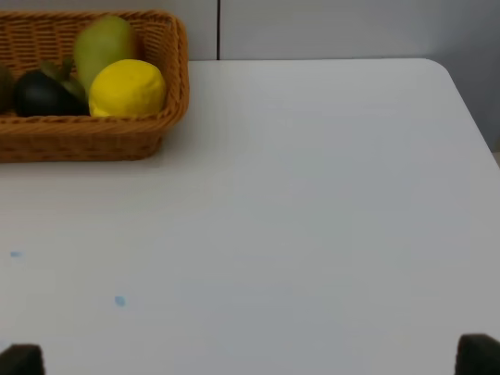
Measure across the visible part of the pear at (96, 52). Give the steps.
Physical size ~ 6.6 cm
Edges: (77, 68), (130, 28)
Size in pixels = sqrt((130 - 77)**2 + (68 - 28)**2) = 66 px
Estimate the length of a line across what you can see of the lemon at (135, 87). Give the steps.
Physical size ~ 6.7 cm
Edges: (91, 87), (165, 87)
Size in pixels = 165 - 91 = 74 px
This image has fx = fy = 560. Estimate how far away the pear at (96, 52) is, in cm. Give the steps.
Distance = focal length * physical size / size in pixels = 560 * 6.6 / 66 = 56.0 cm
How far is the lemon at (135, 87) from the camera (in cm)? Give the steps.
Distance = focal length * physical size / size in pixels = 560 * 6.7 / 74 = 50.7 cm
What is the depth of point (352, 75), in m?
0.659
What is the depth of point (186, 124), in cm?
58.7
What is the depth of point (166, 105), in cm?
53.5
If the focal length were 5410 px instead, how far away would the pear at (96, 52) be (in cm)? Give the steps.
Distance = focal length * physical size / size in pixels = 5410 * 6.6 / 66 = 541.0 cm
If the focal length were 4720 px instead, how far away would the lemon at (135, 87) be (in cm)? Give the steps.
Distance = focal length * physical size / size in pixels = 4720 * 6.7 / 74 = 427.4 cm
